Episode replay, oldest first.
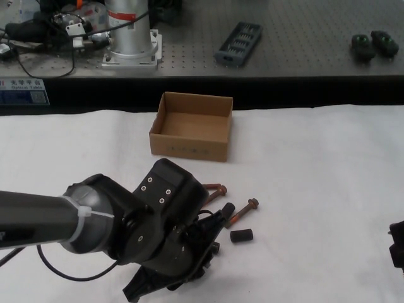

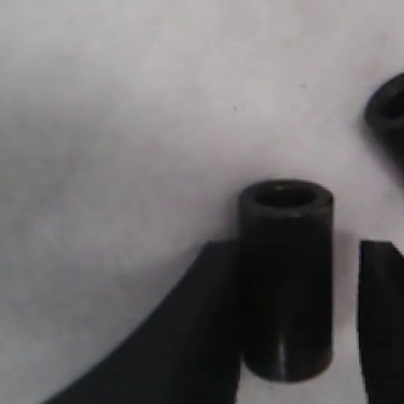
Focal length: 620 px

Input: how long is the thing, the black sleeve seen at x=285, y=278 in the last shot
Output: Around 3.5 cm.
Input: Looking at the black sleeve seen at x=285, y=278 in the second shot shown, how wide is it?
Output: Around 1.6 cm.
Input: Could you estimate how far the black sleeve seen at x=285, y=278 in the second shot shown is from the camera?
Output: Around 10.3 cm.
